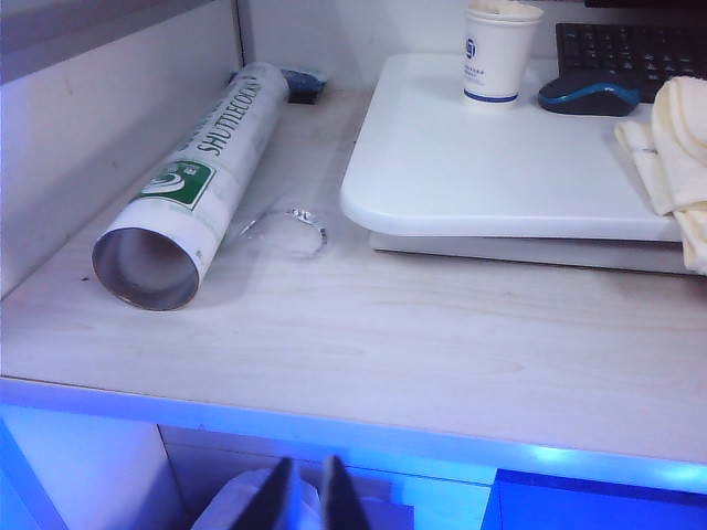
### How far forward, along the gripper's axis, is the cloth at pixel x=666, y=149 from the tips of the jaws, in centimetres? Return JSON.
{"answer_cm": 30.3}

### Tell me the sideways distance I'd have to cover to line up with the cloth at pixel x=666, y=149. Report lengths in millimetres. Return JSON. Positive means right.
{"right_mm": 229}

